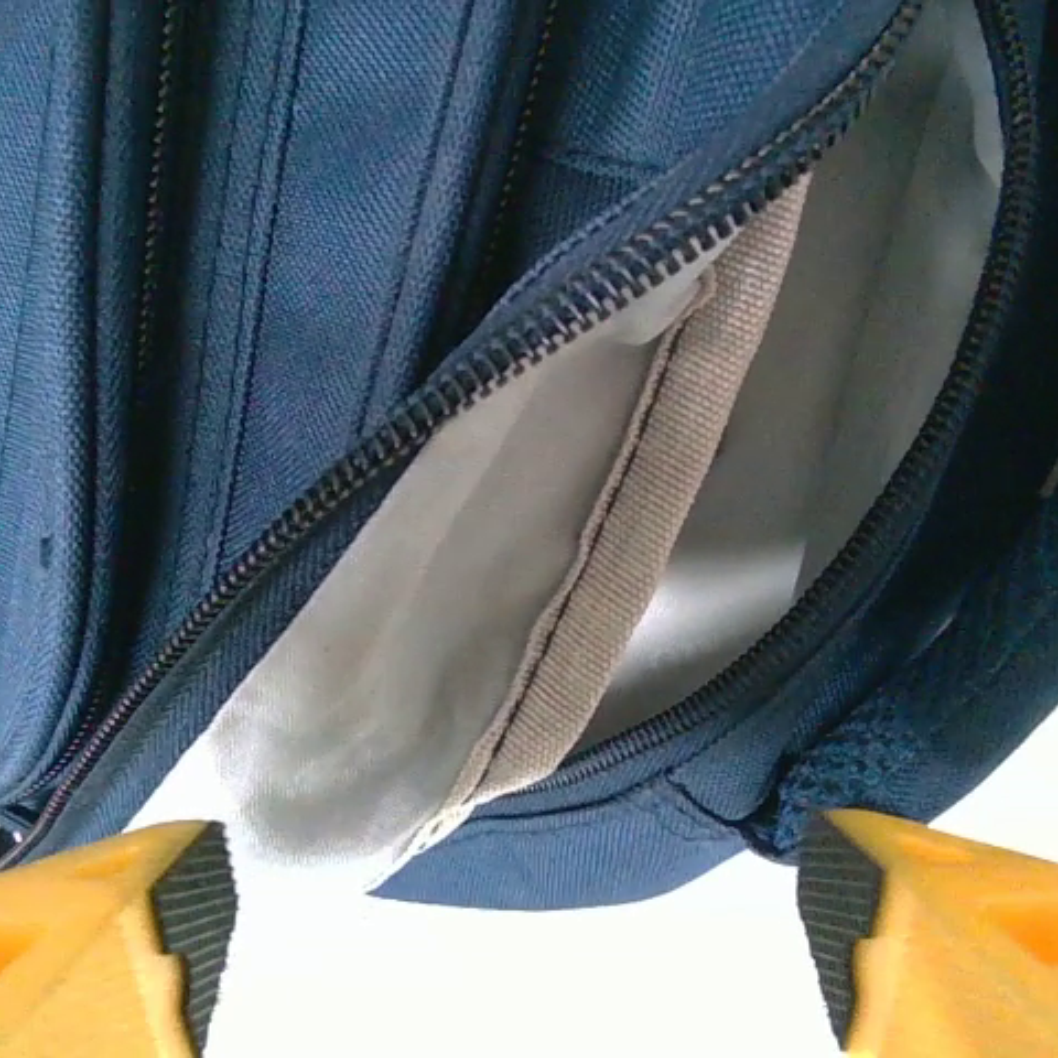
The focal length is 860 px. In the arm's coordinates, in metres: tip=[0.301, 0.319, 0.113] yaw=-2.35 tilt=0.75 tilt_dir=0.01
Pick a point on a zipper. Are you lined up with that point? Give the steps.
Zipper: pixel (646, 258)
Where the gripper would land if lowered straight down: (649, 790)
Offset right in the image ≈ 0.020 m
Offset up in the image ≈ 0.059 m
Image right, in the arm's axes = (cos(yaw), sin(yaw)) = (cos(-2.35), sin(-2.35)) = (-0.703, -0.711)
Image up, in the arm's axes = (-sin(yaw), cos(yaw)) = (0.711, -0.703)
Move = offset right · image right + offset up · image up = 0.020 · (-0.703, -0.711) + 0.059 · (0.711, -0.703) = (0.028, -0.056) m
Goal = tip + move = (0.301, 0.319) + (0.028, -0.056) = (0.329, 0.263) m
Distance to move = √(0.028² + (-0.056)²) = 0.063 m
Lined up (within 0.02 m)? 0.063 ≥ 0.02, so no
